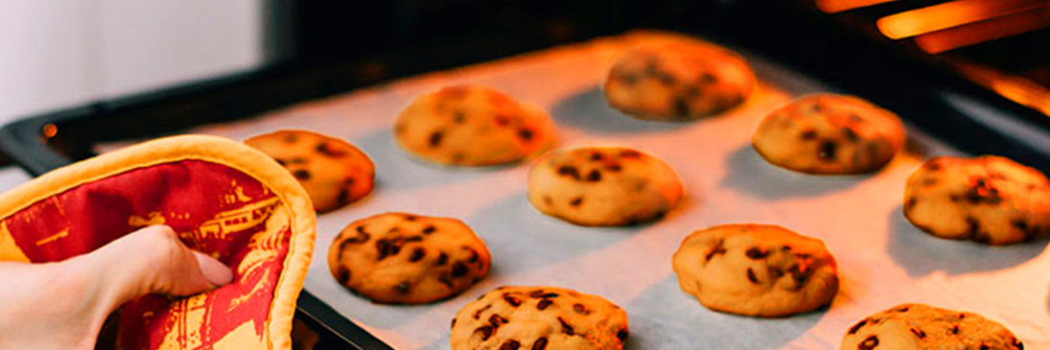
| the point at (722, 154) z-depth (mm) | 814 |
| the chocolate chip cookie at (756, 271) camera range (mm) | 683 |
| lens-to-cookie at (472, 127) distance (mm) | 801 |
| the point at (732, 195) depth (from camera) (mm) | 774 |
| the point at (592, 128) range from camera (mm) | 846 |
| distance camera to the point at (791, 32) (mm) | 866 |
| the chocolate chip cookie at (756, 271) / the cookie at (472, 127) distance (mm) | 171 |
